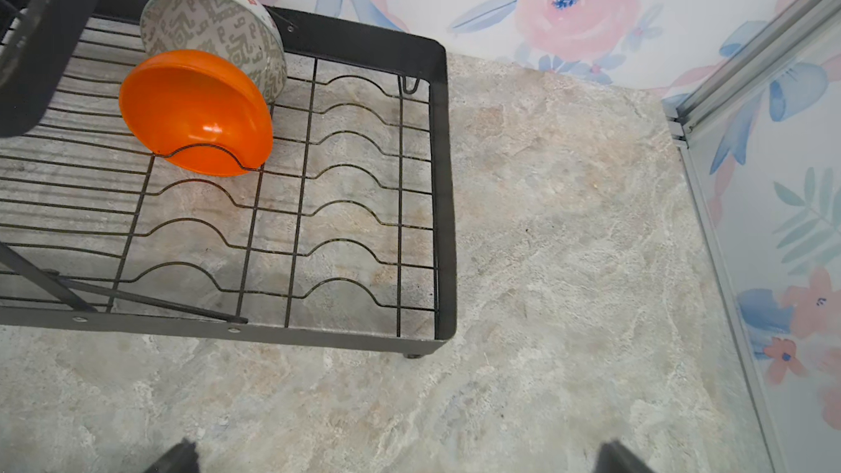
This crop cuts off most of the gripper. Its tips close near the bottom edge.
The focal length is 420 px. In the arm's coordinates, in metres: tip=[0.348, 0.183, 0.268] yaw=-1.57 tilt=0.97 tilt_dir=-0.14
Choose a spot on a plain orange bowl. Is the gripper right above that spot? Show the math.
Plain orange bowl: at (194, 110)
Going straight down, the gripper lands at: (326, 466)
Offset right in the picture ~ -0.130 m
Offset up in the picture ~ 0.247 m
Picture right, in the arm's axes = (cos(yaw), sin(yaw)) = (cos(-1.57), sin(-1.57)) = (0.001, -1.000)
Picture up, in the arm's axes = (-sin(yaw), cos(yaw)) = (1.000, 0.001)
Move = offset right * picture right + offset up * picture up = -0.130 * (0.001, -1.000) + 0.247 * (1.000, 0.001) = (0.247, 0.130) m
New position = tip + move = (0.348, 0.183) + (0.247, 0.130) = (0.595, 0.313) m
Length of the move = sqrt(0.247**2 + 0.130**2) = 0.279 m
Lined up (within 0.02 m)? 0.279 >= 0.02, so no
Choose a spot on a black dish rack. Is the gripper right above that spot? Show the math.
Black dish rack: at (443, 179)
Going straight down, the gripper lands at: (326, 466)
Offset right in the picture ~ 0.085 m
Offset up in the picture ~ 0.213 m
Picture right, in the arm's axes = (cos(yaw), sin(yaw)) = (cos(-1.57), sin(-1.57)) = (0.001, -1.000)
Picture up, in the arm's axes = (-sin(yaw), cos(yaw)) = (1.000, 0.001)
Move = offset right * picture right + offset up * picture up = 0.085 * (0.001, -1.000) + 0.213 * (1.000, 0.001) = (0.213, -0.085) m
New position = tip + move = (0.348, 0.183) + (0.213, -0.085) = (0.561, 0.098) m
Length of the move = sqrt(0.213**2 + (-0.085)**2) = 0.229 m
Lined up (within 0.02 m)? 0.229 >= 0.02, so no
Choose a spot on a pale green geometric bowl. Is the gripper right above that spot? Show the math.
Pale green geometric bowl: at (214, 27)
Going straight down, the gripper lands at: (326, 466)
Offset right in the picture ~ -0.113 m
Offset up in the picture ~ 0.288 m
Picture right, in the arm's axes = (cos(yaw), sin(yaw)) = (cos(-1.57), sin(-1.57)) = (0.001, -1.000)
Picture up, in the arm's axes = (-sin(yaw), cos(yaw)) = (1.000, 0.001)
Move = offset right * picture right + offset up * picture up = -0.113 * (0.001, -1.000) + 0.288 * (1.000, 0.001) = (0.288, 0.113) m
New position = tip + move = (0.348, 0.183) + (0.288, 0.113) = (0.636, 0.296) m
Length of the move = sqrt(0.288**2 + 0.113**2) = 0.309 m
Lined up (within 0.02 m)? 0.309 >= 0.02, so no
